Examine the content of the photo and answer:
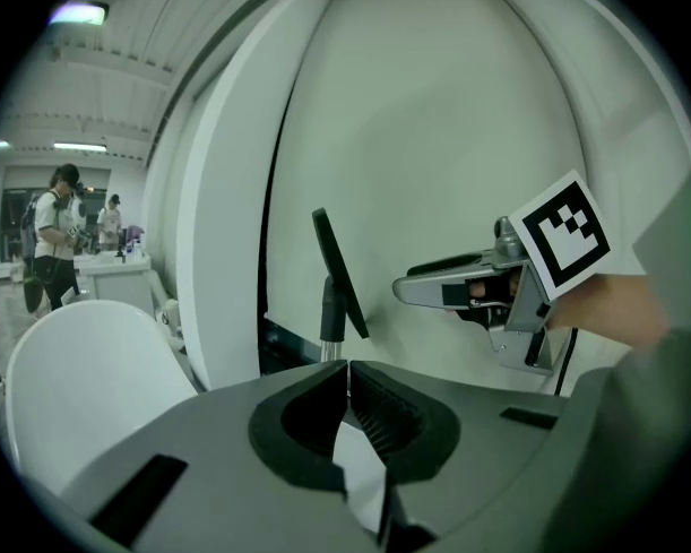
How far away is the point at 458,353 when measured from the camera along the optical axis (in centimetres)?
28.3

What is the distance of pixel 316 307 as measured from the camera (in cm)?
43.8

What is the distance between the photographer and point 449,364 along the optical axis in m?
0.293

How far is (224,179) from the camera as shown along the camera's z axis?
1.165 feet

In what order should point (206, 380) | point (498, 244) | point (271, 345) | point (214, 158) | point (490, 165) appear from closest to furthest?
point (498, 244) → point (490, 165) → point (214, 158) → point (206, 380) → point (271, 345)

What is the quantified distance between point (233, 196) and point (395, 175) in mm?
413

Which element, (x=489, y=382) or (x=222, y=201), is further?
(x=222, y=201)

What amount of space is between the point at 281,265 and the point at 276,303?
4.94 inches

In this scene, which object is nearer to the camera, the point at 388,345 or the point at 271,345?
the point at 388,345

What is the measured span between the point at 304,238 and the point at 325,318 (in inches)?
10.08

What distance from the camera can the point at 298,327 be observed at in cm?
47.9

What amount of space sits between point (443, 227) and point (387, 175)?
155mm

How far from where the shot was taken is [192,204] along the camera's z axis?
324 mm

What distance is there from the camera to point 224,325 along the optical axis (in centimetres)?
43.6

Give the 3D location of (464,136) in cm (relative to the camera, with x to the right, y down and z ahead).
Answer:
(22.6, -26.9, 23.1)

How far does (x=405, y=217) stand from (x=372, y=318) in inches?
8.67

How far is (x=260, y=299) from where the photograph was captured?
55.2 centimetres

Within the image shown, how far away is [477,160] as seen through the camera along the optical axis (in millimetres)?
230

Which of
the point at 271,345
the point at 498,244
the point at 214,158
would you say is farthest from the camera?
the point at 271,345

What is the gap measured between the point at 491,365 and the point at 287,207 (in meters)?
0.615

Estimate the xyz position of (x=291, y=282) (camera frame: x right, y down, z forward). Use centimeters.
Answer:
(-15.4, 1.6, 47.1)

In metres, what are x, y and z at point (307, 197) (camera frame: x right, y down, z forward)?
(-0.100, -0.206, 0.415)

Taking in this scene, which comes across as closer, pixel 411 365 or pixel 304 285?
pixel 411 365
